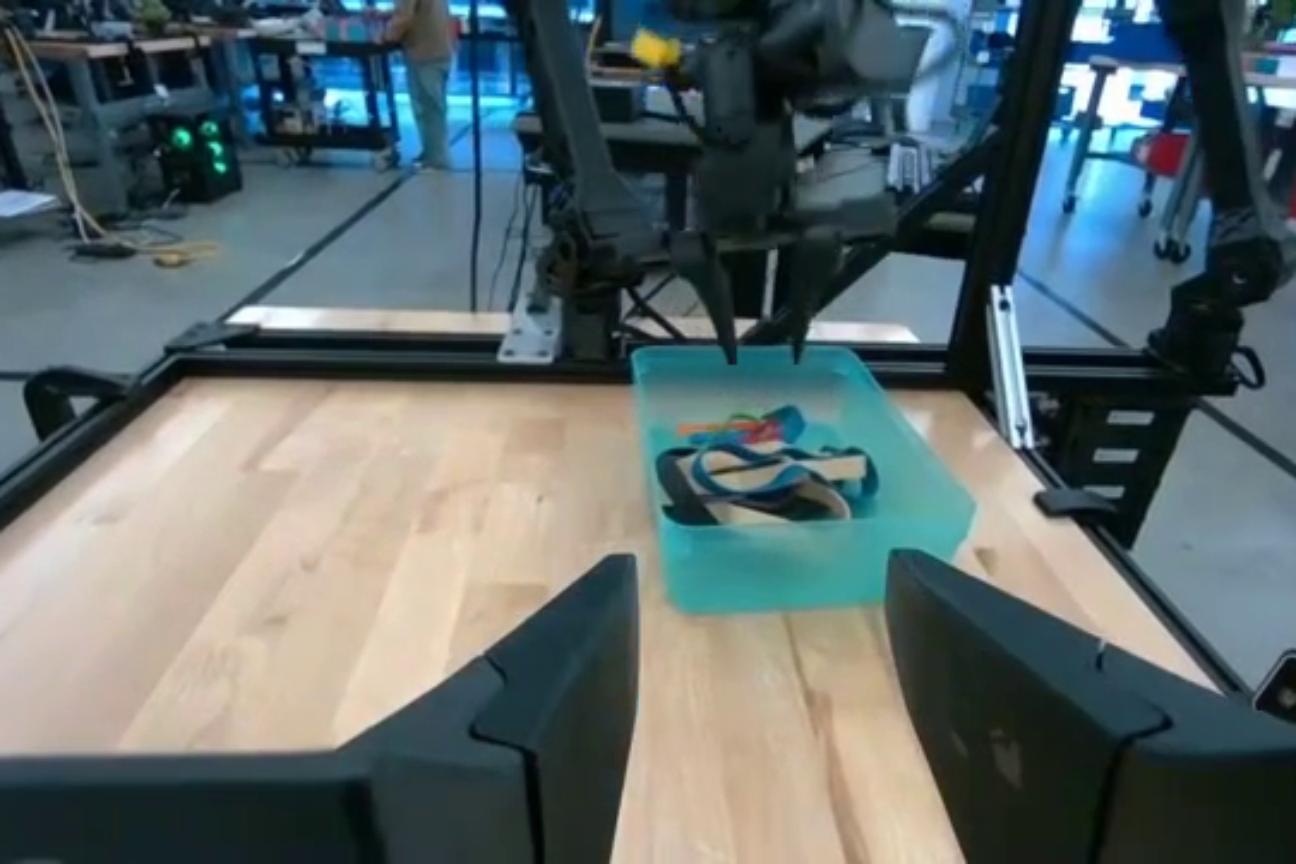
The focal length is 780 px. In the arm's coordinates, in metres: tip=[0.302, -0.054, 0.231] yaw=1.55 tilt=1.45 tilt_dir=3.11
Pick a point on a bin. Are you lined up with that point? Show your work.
Bin: at (932, 495)
Going straight down, the gripper lands: below the picture
Offset right in the picture ≈ 0.155 m
Offset up in the picture ≈ 0.332 m
Picture right, in the arm's axes = (cos(yaw), sin(yaw)) = (cos(1.55), sin(1.55)) = (0.021, 1.000)
Picture up, in the arm's axes = (-sin(yaw), cos(yaw)) = (-1.000, 0.021)
Move = offset right × picture right + offset up × picture up = 0.155 × (0.021, 1.000) + 0.332 × (-1.000, 0.021) = (-0.329, 0.162) m
Target = tip + move = (0.302, -0.054) + (-0.329, 0.162) = (-0.027, 0.108) m
Distance to move = √((-0.329)² + 0.162²) = 0.367 m
Lined up (within 0.02 m)? 0.367 ≥ 0.02, so no
